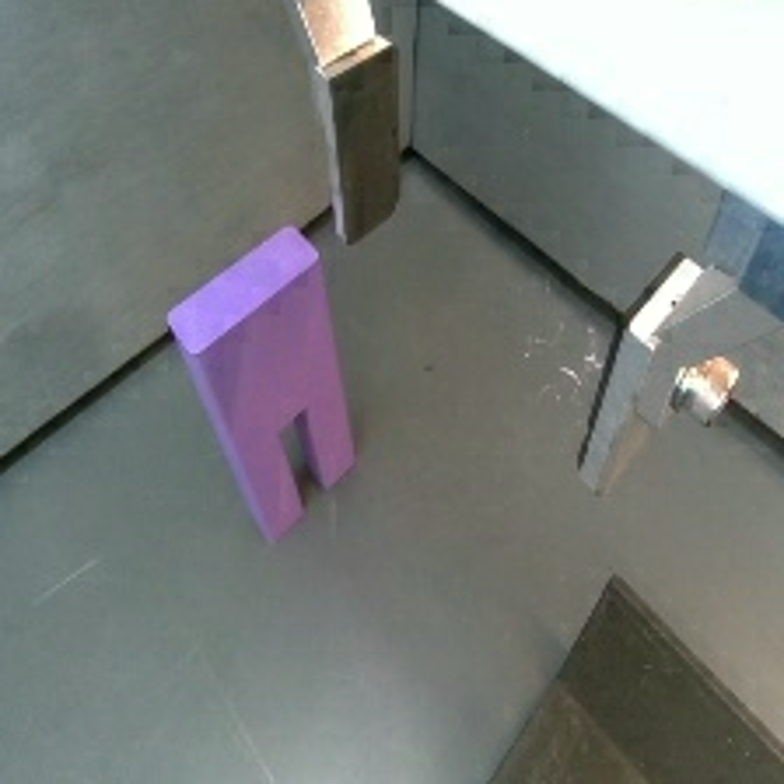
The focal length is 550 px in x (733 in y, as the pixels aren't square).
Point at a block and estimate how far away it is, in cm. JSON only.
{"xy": [257, 344], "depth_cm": 19.7}
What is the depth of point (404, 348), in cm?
31.5
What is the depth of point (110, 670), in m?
0.234
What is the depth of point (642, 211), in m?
0.307
